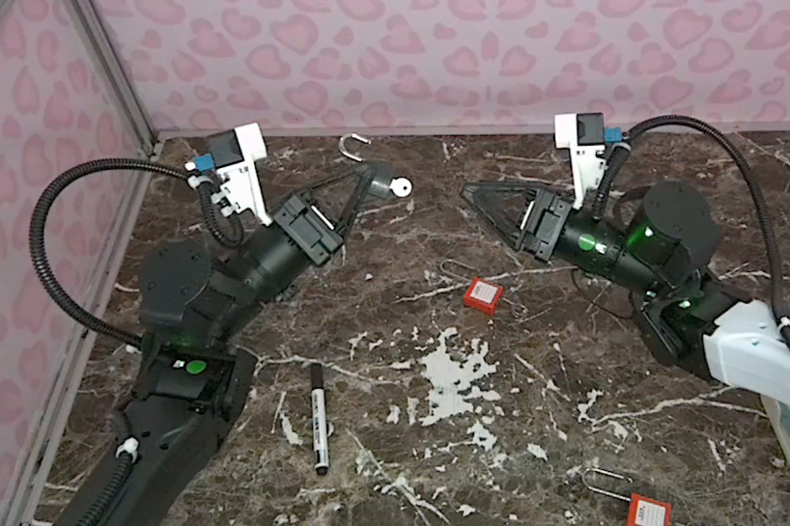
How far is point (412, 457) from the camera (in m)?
0.880
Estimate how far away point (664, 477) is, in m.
0.862
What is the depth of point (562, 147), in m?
0.683
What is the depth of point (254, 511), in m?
0.845
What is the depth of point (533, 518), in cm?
83.5
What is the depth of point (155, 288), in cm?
53.8
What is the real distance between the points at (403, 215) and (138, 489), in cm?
66.2
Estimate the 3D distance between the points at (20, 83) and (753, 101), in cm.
111.3
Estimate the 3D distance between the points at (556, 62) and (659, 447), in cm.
60.0
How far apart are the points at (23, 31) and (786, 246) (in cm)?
111.1
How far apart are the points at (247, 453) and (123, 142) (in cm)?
60.5
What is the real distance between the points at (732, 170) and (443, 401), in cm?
61.4
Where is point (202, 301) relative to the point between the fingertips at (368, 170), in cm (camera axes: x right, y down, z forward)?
-10.9, 10.3, -13.6
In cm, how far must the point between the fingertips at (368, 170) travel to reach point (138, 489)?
32.0
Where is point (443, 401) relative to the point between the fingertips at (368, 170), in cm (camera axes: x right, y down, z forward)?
6.8, 28.8, 24.4
